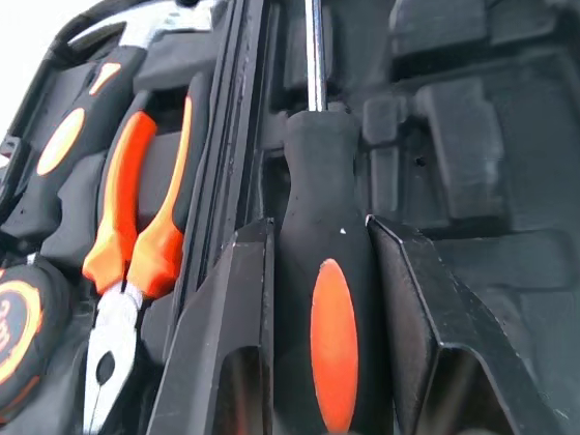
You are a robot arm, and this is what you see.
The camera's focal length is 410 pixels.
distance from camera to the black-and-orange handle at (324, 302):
0.075 meters
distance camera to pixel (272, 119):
0.158 meters
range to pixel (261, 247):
0.080 meters
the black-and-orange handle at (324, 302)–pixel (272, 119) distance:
0.099 meters
